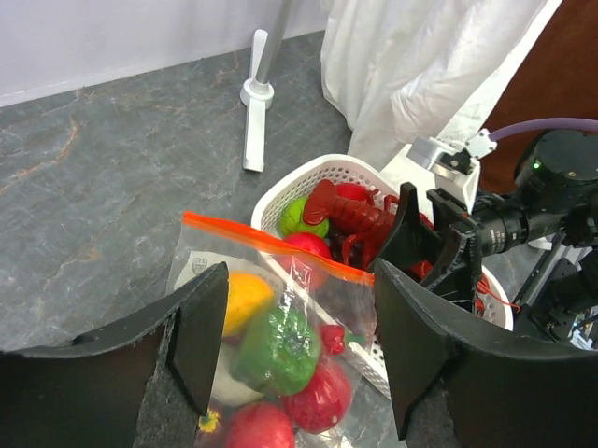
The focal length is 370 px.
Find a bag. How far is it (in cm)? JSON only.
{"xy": [300, 372], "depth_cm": 32.6}
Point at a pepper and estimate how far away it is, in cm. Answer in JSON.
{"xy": [277, 357], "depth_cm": 32.0}
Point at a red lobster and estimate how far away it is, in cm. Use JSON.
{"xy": [368, 223], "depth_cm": 46.7}
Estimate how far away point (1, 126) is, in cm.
49.0
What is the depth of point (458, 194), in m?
0.329
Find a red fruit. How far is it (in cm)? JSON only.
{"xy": [260, 425], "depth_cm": 33.7}
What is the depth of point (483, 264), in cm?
65.3
